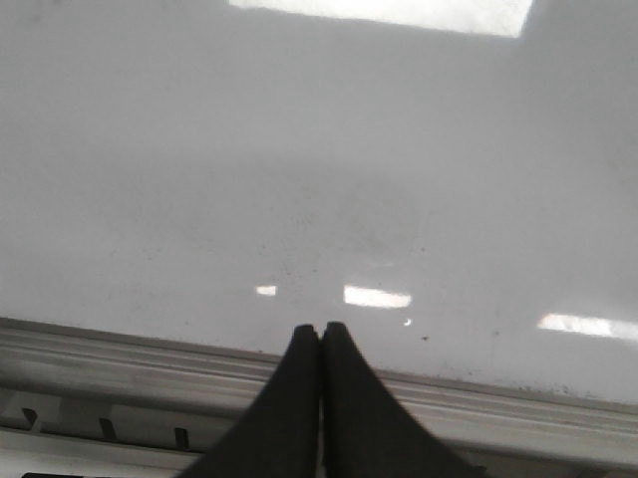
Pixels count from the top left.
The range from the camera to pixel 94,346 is 15.3 centimeters.
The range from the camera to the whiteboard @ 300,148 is 16.2 centimeters.
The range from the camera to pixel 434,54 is 16.4 centimeters.
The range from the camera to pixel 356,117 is 16.3 centimeters.
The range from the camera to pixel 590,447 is 14.6 centimeters.
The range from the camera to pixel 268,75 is 16.3 centimeters.
